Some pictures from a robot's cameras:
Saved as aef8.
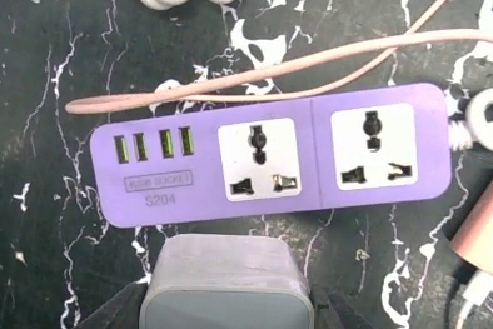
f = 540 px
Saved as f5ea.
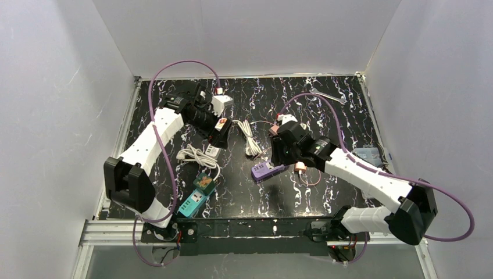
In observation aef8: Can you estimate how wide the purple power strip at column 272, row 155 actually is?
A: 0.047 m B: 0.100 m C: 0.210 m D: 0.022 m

A

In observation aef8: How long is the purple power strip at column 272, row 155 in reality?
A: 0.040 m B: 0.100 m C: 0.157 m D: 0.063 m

C

